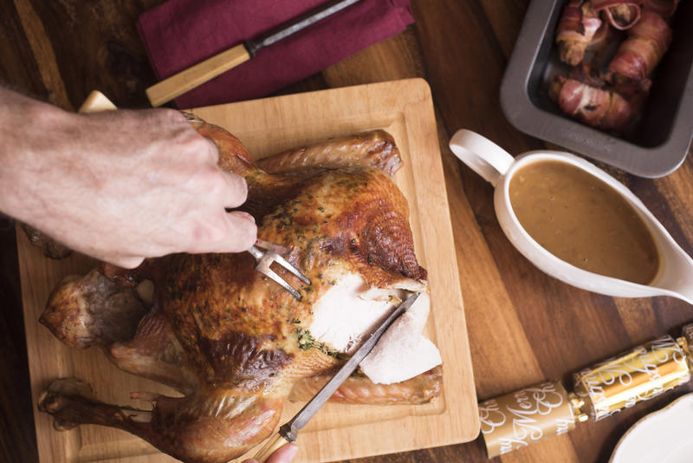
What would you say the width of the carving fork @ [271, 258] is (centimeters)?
2.5 centimeters
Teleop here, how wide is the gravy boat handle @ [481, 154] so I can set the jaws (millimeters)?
29 millimeters
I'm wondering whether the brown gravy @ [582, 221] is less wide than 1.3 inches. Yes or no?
no
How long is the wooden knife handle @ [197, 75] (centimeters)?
10.4 centimeters
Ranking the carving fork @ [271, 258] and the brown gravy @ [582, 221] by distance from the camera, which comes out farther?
the brown gravy
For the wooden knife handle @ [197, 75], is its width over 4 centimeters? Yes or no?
no
